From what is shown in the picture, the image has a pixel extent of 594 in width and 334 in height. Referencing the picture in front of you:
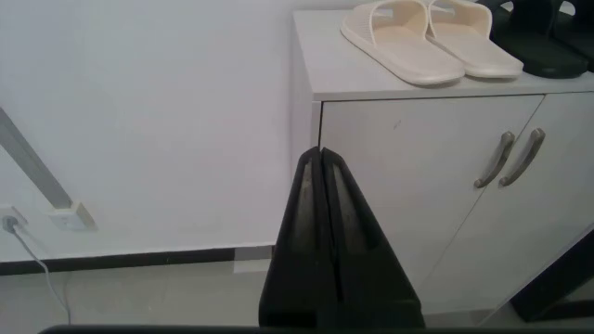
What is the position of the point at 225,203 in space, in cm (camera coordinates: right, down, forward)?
(-16.2, 7.8, 70.8)

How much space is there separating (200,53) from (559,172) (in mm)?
530

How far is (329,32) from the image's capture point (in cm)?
37.3

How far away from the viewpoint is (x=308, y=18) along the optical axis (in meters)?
0.416

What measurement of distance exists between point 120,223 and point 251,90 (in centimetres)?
47.2

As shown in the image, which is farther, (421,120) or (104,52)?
(104,52)

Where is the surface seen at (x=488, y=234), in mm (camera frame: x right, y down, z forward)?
(299, 98, 458)

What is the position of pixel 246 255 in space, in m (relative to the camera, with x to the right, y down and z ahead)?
(-0.135, 0.241, 0.852)

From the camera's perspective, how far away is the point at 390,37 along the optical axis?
1.061ft

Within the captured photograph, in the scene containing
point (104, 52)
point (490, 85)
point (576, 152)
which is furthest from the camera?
point (104, 52)

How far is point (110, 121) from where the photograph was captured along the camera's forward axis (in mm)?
538

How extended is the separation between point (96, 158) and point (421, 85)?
59.4cm

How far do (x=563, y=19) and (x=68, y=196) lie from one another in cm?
89.0

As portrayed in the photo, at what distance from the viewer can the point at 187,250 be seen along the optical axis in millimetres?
810

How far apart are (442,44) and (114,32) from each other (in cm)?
44.8

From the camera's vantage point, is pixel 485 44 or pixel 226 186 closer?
pixel 485 44

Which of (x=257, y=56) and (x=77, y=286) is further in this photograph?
(x=77, y=286)

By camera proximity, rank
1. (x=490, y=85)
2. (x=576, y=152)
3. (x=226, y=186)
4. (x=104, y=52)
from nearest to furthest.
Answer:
1. (x=490, y=85)
2. (x=576, y=152)
3. (x=104, y=52)
4. (x=226, y=186)

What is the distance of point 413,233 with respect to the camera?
17.04 inches

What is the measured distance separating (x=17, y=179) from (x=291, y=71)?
587 mm

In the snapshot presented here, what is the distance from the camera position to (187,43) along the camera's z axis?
1.534ft

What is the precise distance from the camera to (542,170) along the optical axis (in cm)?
36.9

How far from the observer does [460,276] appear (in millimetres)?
558
